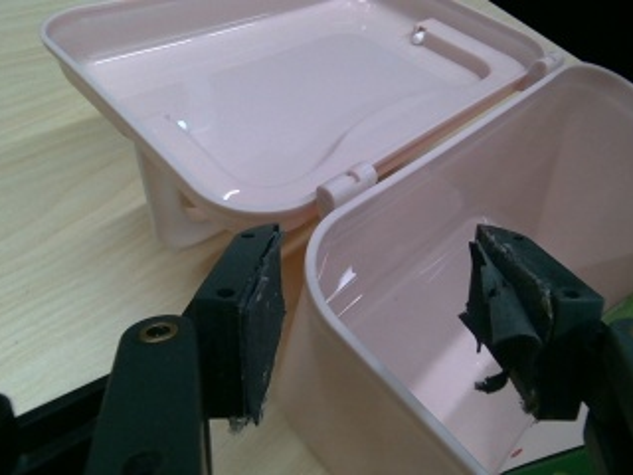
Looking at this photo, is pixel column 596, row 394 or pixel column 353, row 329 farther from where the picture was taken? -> pixel column 353, row 329
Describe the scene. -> An open, pale pink plastic container with a hinged lid sits on a light wood-grain surface. Two dark gripper fingers with worn, peeling pads reach in from the bottom of the view, and a bit of green shows at the lower right.
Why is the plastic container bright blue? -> The container isn't blue; it's pale pink.
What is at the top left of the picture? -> It's the open lid of a plastic container, lying folded back.
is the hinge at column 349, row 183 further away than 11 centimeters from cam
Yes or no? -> yes
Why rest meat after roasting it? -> Resting lets the juices settle back through the meat, so less runs out when you carve it.
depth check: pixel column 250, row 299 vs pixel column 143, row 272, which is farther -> pixel column 143, row 272
